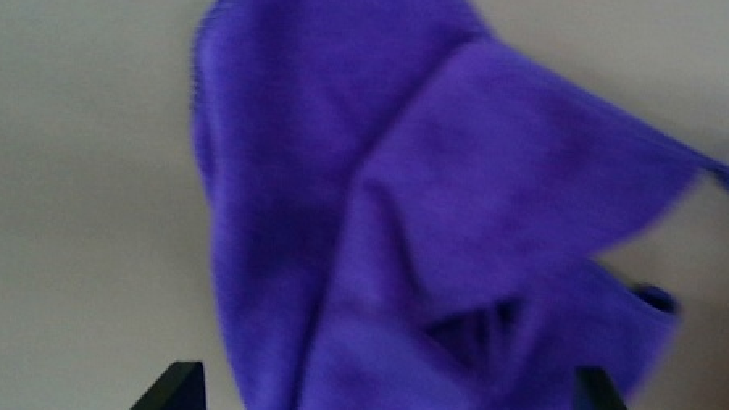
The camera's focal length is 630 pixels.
For the fingertips to be even with the purple cloth near 416,189, the arm must advance 6.3 centimeters.
The left-right offset of the purple cloth near 416,189 with respect to the end effector is 0.5 centimeters to the right.
In tool coordinates, the vertical delta from the gripper's pointing axis to the purple cloth near 416,189 is 3.9 centimeters up.
